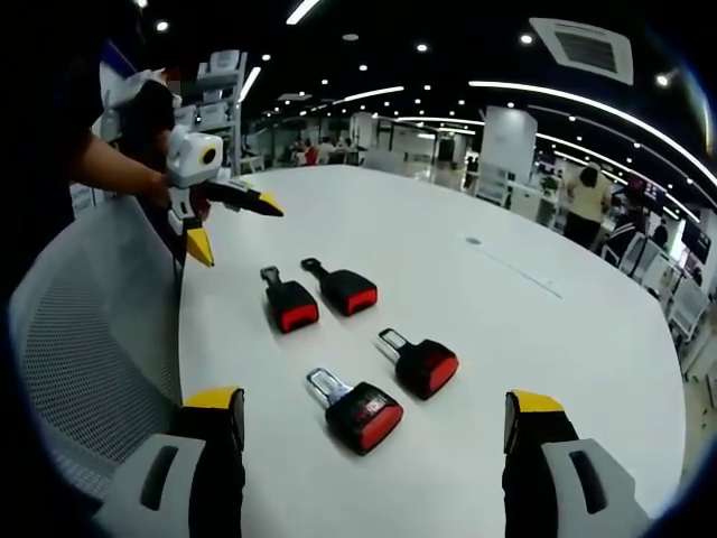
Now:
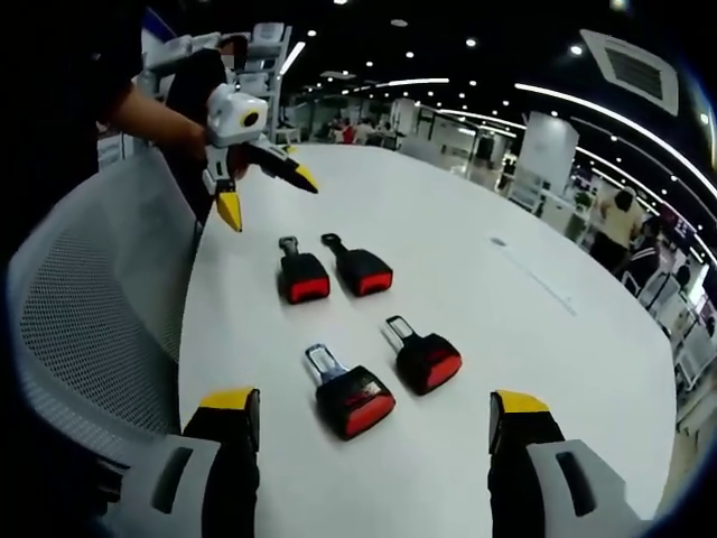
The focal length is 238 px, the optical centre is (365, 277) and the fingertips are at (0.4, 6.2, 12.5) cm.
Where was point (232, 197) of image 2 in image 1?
[200, 233]
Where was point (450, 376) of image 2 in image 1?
[450, 377]
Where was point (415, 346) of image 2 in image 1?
[410, 355]
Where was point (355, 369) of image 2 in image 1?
[358, 386]
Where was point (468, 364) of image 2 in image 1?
[464, 364]
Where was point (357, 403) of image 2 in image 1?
[367, 418]
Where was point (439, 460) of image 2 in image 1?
[455, 457]
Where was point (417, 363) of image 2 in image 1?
[415, 370]
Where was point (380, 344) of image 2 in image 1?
[377, 358]
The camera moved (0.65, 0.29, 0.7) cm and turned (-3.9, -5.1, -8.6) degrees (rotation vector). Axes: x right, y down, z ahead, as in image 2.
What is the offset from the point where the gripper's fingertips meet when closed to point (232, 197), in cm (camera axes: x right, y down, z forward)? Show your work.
Same point in image 1: (200, 233)
Lens distortion: too large to triangulate
Depth by eye ≈ 24.7 cm
Right of the camera ≈ -16.3 cm
Down from the camera ≈ -9.8 cm
Offset = (right, down, depth) - fingertips = (-16.3, -9.8, 24.7) - (0.4, 6.2, 12.5) = (-16.7, -16.0, 12.2) cm
Is that point where the fingertips would close? no
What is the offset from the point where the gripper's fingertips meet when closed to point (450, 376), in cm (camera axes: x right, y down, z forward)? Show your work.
Same point in image 1: (450, 377)
Lens distortion: too large to triangulate
Depth by eye ≈ 20.2 cm
Right of the camera ≈ 8.1 cm
Down from the camera ≈ 9.3 cm
Offset = (right, down, depth) - fingertips = (8.1, 9.3, 20.2) - (0.4, 6.2, 12.5) = (7.7, 3.1, 7.7) cm
Is that point where the fingertips would close? no
